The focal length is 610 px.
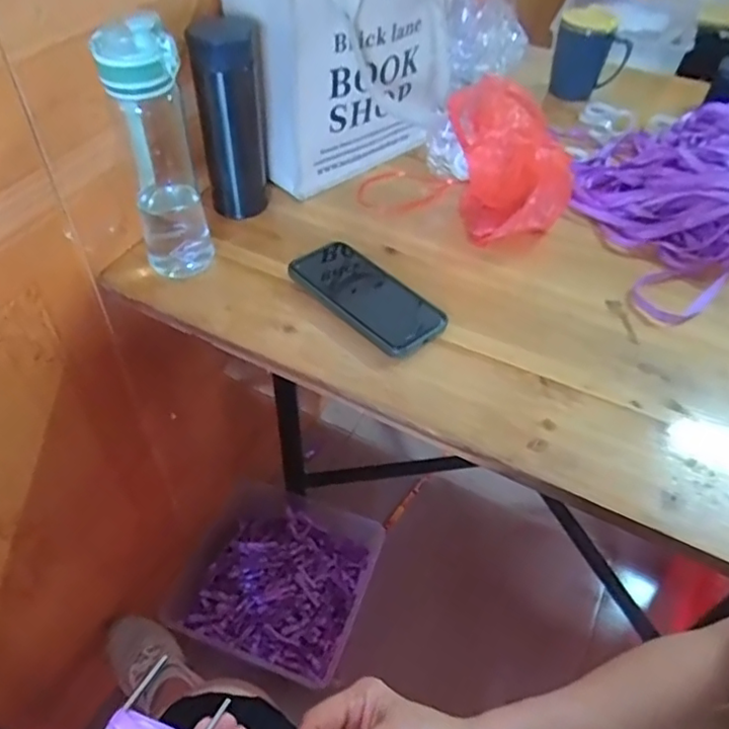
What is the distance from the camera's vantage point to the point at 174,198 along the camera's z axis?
0.625 metres

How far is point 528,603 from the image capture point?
50.67 inches

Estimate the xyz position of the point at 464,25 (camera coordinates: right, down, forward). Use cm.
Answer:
(12.0, -40.8, 75.4)

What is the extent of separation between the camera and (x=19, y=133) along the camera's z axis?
0.514 m

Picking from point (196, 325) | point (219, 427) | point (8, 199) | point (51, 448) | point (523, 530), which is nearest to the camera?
point (8, 199)

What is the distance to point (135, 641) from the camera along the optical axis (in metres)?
0.896

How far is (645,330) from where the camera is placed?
24.06 inches

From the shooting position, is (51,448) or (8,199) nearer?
(8,199)

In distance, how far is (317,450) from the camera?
141.8 centimetres

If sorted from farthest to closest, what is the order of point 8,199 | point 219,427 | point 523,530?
point 523,530 > point 219,427 > point 8,199

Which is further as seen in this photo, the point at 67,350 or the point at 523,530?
the point at 523,530

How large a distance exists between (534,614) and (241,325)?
39.61 inches

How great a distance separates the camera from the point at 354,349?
581 mm

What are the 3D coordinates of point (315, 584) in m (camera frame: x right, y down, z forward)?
(-0.086, 0.387, 1.058)

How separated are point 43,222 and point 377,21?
40.4cm

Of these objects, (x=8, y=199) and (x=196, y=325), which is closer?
(x=8, y=199)

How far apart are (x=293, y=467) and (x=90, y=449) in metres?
0.452

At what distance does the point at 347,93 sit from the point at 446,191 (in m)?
0.168

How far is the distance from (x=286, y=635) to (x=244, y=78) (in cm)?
82.4

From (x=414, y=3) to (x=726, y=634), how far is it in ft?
2.162

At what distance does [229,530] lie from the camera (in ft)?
3.772

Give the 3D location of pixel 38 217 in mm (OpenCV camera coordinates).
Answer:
(-303, -137, 564)

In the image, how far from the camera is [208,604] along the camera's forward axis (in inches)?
41.22
